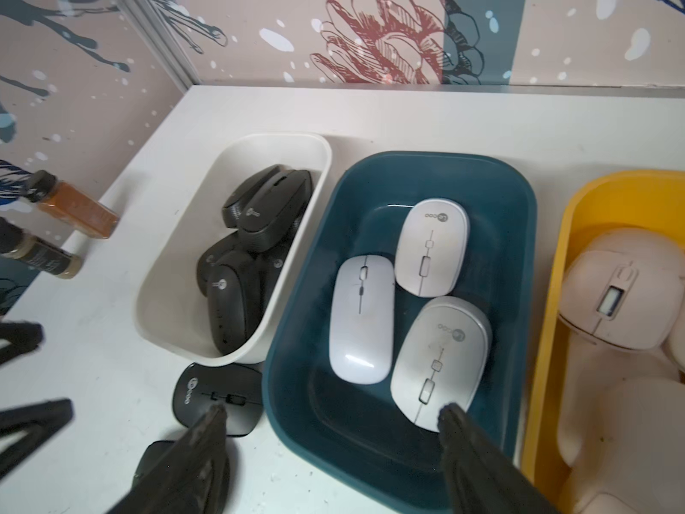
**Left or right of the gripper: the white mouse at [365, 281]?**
right

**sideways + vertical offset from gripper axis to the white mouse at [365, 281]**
29 mm right / 52 mm down

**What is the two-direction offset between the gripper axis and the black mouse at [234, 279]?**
94 mm left / 53 mm down

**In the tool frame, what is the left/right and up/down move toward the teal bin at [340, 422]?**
5 mm right / 137 mm down

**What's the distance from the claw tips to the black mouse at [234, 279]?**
201 mm

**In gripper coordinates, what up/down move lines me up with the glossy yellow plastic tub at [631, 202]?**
25 mm up

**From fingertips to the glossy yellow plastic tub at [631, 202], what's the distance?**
261 mm

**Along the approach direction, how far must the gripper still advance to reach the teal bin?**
95 mm

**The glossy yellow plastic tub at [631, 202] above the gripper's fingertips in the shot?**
yes

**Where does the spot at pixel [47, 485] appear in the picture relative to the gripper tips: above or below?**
below

